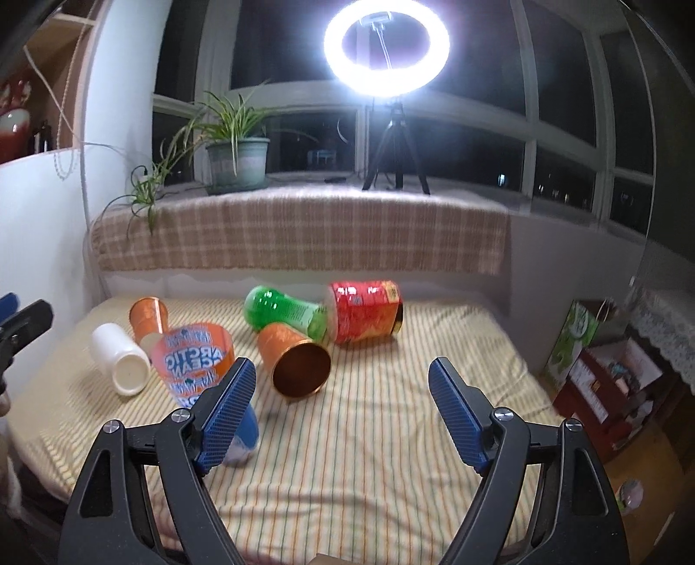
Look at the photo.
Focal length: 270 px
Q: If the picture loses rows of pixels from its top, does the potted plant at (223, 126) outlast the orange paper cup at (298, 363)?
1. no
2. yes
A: 1. no
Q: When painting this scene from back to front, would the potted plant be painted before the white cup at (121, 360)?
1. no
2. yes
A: 2. yes
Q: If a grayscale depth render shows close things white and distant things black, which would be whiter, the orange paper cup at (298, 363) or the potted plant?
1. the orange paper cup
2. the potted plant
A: 1. the orange paper cup
